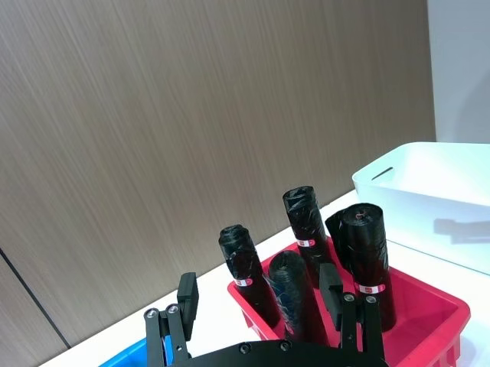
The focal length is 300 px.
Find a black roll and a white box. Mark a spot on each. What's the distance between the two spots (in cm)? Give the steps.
Black roll: at (289, 282), depth ~ 28.4 cm
White box: at (429, 186), depth ~ 61.8 cm
Gap in the image plane ~ 34.8 cm
Depth gap = 61.8 - 28.4 = 33.4 cm
Distance = sqrt(gap in the image plane**2 + depth gap**2) = sqrt(34.8**2 + 33.4**2) = 48.2 cm
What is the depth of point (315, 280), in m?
0.465
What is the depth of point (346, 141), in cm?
71.7
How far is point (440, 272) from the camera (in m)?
0.440
